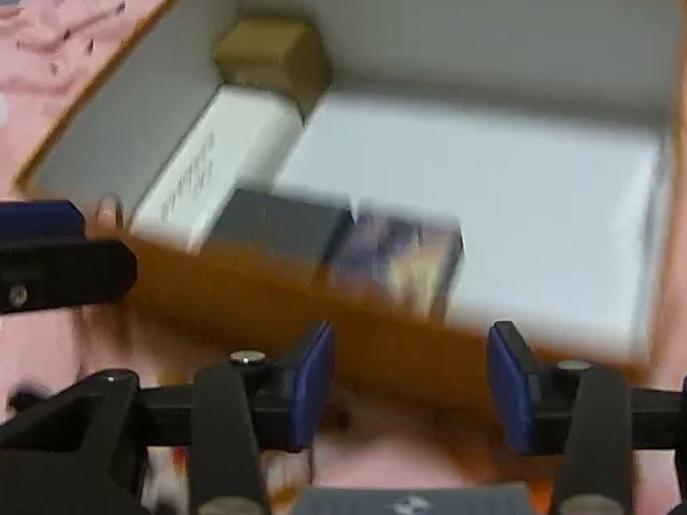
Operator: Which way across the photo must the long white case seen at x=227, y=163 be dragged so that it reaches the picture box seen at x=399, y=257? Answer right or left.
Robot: Right.
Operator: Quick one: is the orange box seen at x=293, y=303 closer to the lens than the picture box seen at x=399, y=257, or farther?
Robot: Closer.
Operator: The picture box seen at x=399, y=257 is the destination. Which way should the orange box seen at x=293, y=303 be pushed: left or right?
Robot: Right.
